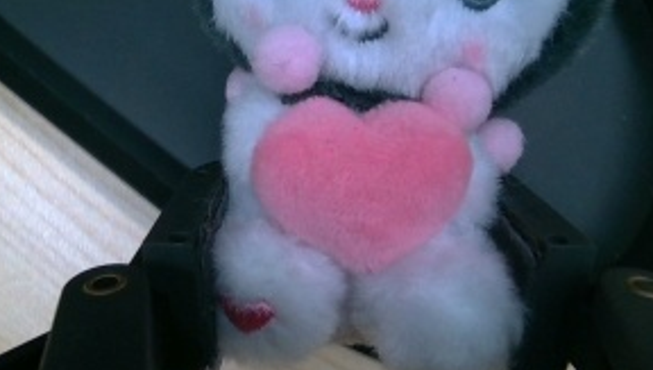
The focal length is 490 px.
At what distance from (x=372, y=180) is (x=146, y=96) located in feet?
0.388

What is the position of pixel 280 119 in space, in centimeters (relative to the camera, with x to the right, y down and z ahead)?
(-0.6, -0.9, 6.5)

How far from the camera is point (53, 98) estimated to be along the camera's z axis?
0.505ft

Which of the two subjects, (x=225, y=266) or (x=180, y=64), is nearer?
(x=225, y=266)

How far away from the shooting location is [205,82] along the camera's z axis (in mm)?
158

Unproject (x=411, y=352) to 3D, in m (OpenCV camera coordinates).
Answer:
(0.011, 0.021, 0.063)

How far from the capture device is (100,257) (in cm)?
15.6

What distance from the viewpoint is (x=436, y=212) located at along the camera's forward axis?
0.208 ft

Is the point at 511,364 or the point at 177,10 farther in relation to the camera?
the point at 177,10

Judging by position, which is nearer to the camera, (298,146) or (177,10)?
(298,146)

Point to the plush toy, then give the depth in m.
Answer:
[359,171], 0.061 m

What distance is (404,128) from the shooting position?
0.203ft

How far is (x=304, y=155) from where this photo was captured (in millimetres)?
62

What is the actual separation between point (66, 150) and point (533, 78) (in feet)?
0.466

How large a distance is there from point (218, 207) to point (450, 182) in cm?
3.9

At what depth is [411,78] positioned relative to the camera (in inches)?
2.55

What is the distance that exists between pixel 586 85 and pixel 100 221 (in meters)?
0.165

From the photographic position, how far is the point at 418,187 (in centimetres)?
6.1
